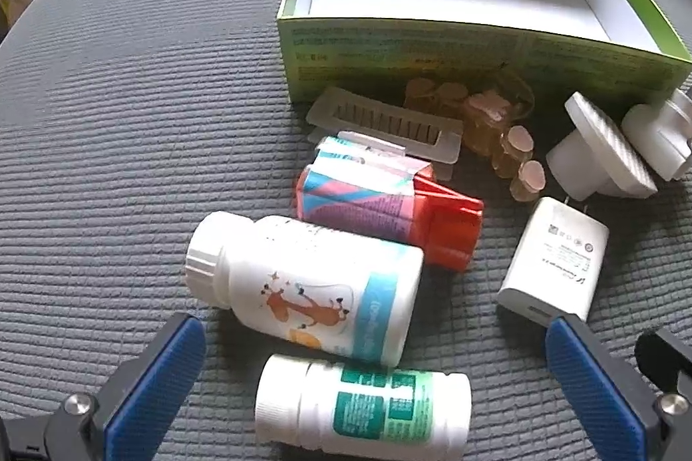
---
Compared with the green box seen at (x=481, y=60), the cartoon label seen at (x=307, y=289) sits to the left in the photo.
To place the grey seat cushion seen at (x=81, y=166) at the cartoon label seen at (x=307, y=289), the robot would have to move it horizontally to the right in the image.
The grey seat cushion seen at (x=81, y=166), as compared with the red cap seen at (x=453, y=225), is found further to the left in the image.
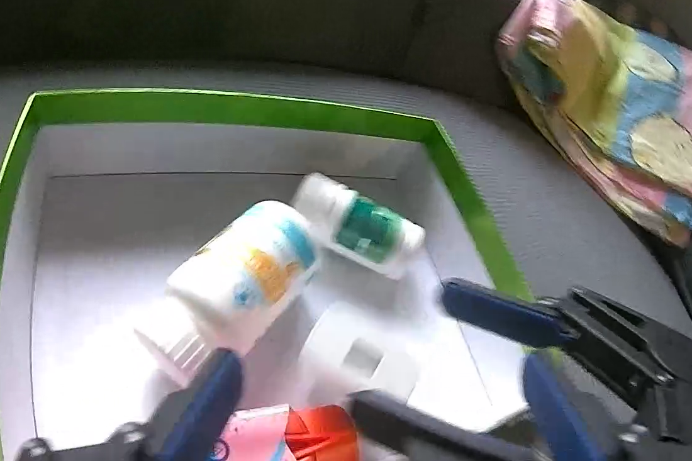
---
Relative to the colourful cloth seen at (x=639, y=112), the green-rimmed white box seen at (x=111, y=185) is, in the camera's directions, 66.0 cm left, 22.5 cm down and 39.8 cm back.
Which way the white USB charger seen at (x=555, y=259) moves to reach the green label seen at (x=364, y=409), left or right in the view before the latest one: left.
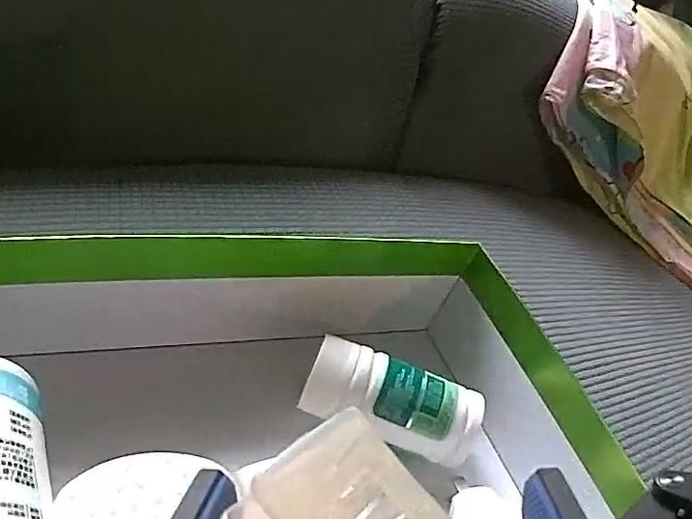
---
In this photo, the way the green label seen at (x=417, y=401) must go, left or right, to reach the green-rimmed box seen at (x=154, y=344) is left.
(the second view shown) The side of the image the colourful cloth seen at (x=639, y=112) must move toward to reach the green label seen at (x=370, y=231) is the left.
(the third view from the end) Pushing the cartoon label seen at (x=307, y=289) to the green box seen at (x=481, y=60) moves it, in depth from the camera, farther
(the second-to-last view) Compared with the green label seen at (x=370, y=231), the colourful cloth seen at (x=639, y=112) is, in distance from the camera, farther.
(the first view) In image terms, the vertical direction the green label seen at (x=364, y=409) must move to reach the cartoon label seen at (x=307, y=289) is up.
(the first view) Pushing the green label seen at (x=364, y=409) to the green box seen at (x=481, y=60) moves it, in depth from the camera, farther
